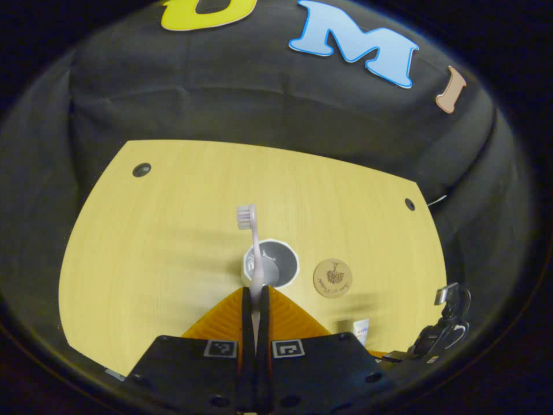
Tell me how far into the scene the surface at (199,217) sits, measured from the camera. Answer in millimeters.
360
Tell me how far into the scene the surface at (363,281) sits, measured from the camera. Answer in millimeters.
361
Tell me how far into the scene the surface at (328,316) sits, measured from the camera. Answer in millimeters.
300
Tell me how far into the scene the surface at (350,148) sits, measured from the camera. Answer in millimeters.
577
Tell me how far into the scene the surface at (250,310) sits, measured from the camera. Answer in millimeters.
100
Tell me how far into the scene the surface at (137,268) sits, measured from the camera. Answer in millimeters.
262
